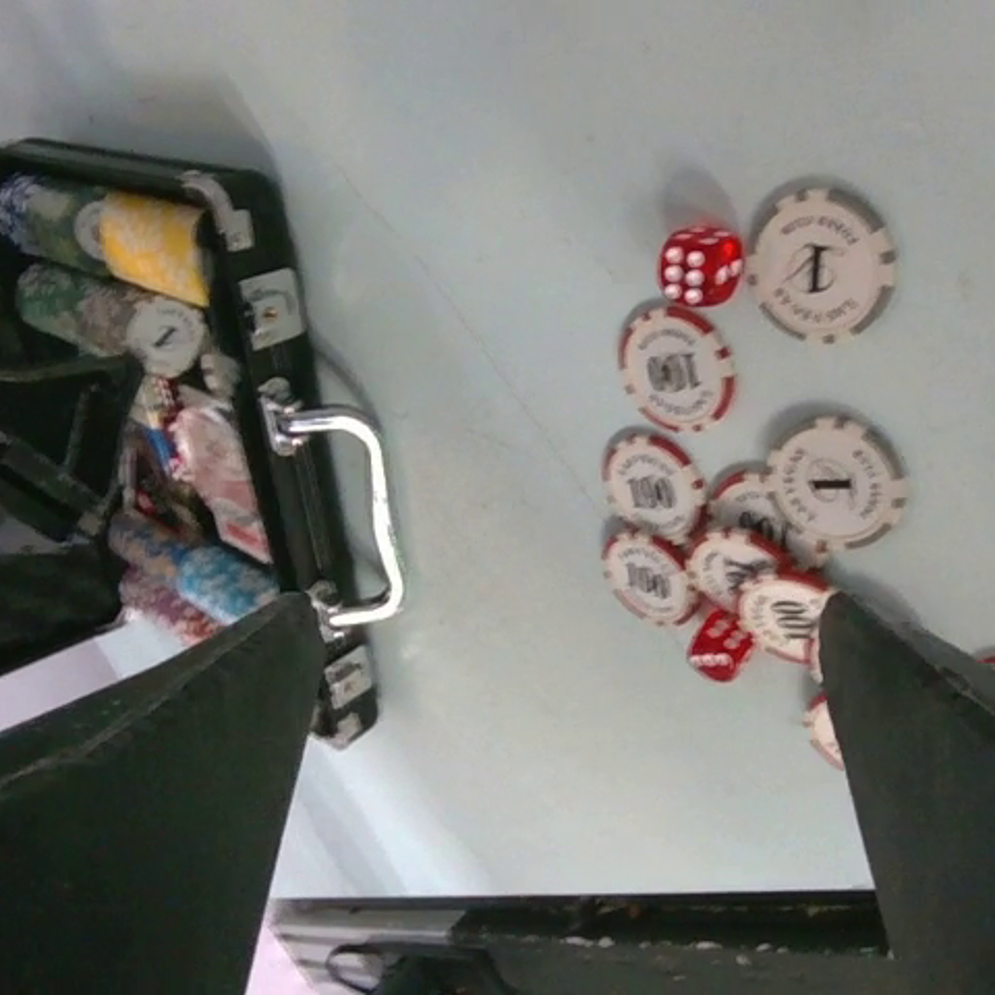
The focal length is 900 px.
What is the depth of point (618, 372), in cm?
28.8
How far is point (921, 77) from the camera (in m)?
0.196
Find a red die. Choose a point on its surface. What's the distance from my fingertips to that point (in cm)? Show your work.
Where the fingertips would meet: at (565, 606), depth ≈ 14.9 cm
Red die: at (705, 253), depth ≈ 23.4 cm
Forward = object depth - fingertip depth = 23.4 - 14.9 = 8.5 cm
Right of the fingertips ≈ 3.6 cm
Down from the fingertips ≈ -8.2 cm
Distance = √(forward² + right² + down²) = √(8.5² + 3.6² + (-8.2)²) = 12.3 cm
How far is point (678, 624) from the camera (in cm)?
31.9
